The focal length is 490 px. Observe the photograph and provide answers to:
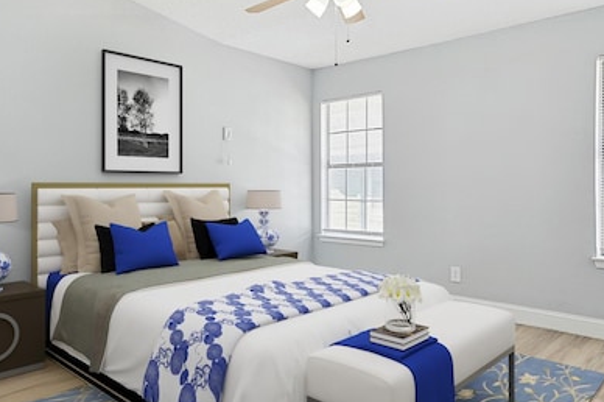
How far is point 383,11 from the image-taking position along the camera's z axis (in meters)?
4.19

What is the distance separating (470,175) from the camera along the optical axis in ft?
15.5

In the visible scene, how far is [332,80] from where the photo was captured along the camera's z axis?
5856 millimetres

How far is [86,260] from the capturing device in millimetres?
3587

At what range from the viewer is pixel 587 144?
13.3ft

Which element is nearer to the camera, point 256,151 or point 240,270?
point 240,270

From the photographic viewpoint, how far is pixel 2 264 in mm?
3183

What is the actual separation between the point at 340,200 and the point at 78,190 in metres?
3.06

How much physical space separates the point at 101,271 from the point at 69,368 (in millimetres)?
666

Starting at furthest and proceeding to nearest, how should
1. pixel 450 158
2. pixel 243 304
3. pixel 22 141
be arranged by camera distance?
pixel 450 158 > pixel 22 141 > pixel 243 304

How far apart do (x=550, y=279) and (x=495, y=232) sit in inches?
23.0

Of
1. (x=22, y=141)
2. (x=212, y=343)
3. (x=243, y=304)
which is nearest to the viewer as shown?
(x=212, y=343)

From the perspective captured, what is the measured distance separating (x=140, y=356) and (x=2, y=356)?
3.91ft

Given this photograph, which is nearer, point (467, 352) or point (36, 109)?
point (467, 352)

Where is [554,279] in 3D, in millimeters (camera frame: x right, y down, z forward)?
(2116, 654, 4238)

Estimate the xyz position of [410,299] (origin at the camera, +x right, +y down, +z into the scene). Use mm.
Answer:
(481, 440, 2241)

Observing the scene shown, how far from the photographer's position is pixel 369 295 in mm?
3023

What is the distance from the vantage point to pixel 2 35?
346 centimetres

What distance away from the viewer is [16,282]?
3.48 m

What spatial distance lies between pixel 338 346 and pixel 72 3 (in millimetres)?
3376

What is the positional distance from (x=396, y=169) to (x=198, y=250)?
7.54ft

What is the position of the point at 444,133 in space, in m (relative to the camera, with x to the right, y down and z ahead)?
(1.39, -0.67, 4.88)

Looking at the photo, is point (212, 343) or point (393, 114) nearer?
point (212, 343)
